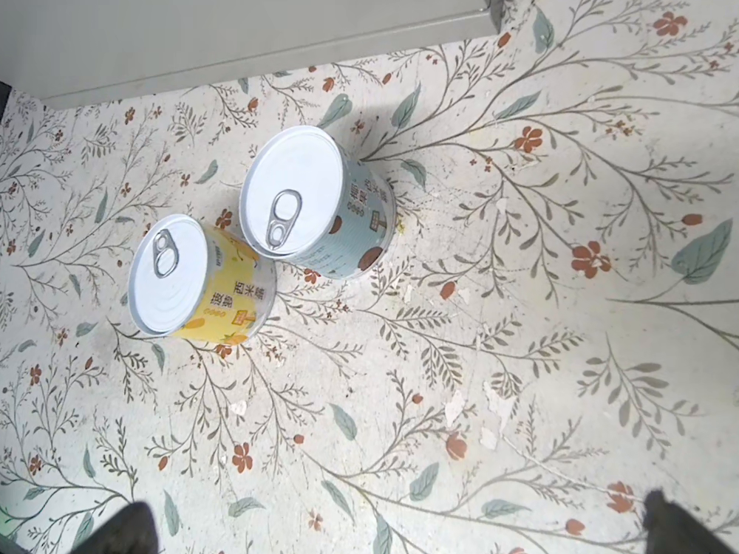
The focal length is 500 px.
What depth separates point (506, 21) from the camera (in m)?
0.301

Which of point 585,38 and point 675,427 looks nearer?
point 675,427

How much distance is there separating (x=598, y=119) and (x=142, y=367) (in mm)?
376

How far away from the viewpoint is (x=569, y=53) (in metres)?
0.275

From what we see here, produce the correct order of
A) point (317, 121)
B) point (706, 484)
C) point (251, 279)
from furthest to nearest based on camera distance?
point (317, 121)
point (251, 279)
point (706, 484)

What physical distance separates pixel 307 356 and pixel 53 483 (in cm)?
27.6

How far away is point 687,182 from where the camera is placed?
9.04 inches

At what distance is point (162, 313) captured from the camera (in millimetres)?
326

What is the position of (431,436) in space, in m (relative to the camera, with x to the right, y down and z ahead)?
(0.035, 0.082, 0.277)

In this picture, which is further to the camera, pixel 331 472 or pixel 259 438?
pixel 259 438

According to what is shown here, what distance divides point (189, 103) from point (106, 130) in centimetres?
12.5

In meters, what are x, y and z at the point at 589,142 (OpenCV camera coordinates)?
(0.120, -0.069, 0.259)

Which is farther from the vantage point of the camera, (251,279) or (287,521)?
(251,279)

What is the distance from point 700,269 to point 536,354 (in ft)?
0.280

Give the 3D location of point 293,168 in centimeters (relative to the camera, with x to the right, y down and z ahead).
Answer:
(-4.4, -6.0, 29.1)

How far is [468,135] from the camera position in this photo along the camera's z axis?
0.984ft

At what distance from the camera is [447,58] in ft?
1.049

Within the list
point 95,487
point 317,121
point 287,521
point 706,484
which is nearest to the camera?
point 706,484

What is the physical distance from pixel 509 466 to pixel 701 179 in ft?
0.534

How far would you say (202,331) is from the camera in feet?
1.076

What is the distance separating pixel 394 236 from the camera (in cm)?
31.5

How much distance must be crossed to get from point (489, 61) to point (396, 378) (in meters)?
0.192

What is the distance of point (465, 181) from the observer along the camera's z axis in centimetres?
29.6
